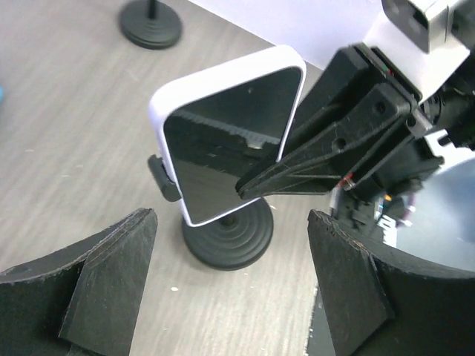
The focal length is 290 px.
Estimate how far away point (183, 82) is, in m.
0.116
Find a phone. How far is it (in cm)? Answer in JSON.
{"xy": [220, 118], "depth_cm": 13.2}
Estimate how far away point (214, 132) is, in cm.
14.1
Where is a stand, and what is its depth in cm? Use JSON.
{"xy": [151, 24], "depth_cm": 50.5}
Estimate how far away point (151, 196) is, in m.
0.401
